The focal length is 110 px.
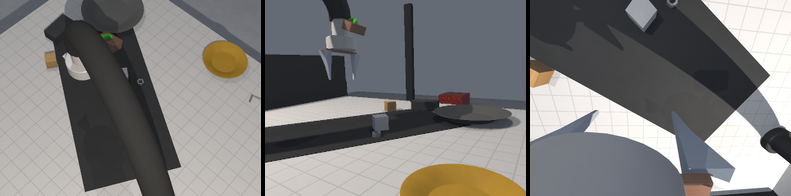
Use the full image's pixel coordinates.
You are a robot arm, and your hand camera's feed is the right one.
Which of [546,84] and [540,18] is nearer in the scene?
[540,18]

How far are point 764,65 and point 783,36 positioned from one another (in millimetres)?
68

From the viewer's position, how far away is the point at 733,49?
0.24 metres

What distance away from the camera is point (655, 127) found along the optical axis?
1.001 feet

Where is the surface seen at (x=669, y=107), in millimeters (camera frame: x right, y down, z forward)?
(25, 24, 285)

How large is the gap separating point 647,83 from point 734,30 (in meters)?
0.22

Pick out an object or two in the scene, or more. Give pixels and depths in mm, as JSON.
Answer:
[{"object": "block", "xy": [532, 72], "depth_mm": 197}, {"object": "cube", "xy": [641, 11], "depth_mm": 175}]

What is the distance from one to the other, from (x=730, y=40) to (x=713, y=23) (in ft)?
0.18

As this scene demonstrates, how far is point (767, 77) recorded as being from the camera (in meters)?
0.28

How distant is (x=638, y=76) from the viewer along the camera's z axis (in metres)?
0.25

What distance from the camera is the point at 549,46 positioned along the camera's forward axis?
0.21 m

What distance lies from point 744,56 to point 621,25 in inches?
10.98

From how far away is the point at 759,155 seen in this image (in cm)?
38.9

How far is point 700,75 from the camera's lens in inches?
10.26

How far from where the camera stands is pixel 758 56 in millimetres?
257

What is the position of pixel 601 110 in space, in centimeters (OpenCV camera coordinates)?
(-14.6, 3.1, 27.3)
